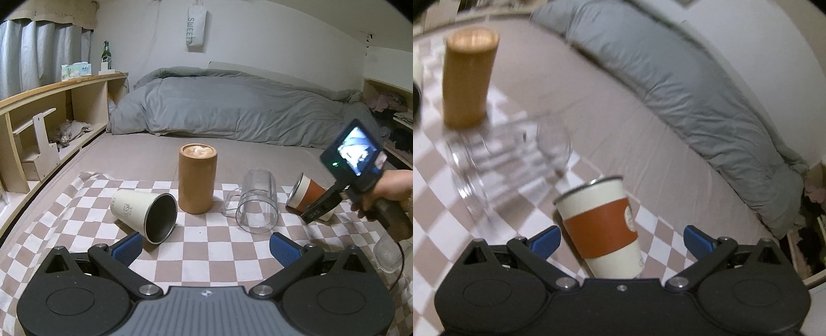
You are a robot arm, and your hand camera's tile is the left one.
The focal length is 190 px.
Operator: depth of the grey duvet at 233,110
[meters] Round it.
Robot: Approximately 0.94 meters.
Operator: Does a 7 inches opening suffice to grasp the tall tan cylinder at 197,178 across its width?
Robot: yep
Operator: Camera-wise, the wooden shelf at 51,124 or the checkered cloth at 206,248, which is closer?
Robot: The checkered cloth.
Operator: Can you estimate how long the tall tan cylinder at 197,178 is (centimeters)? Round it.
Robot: Around 14 centimeters long.
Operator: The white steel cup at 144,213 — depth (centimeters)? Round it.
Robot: 27 centimeters from the camera.
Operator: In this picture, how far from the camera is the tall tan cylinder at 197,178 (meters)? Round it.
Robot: 0.34 meters from the camera.
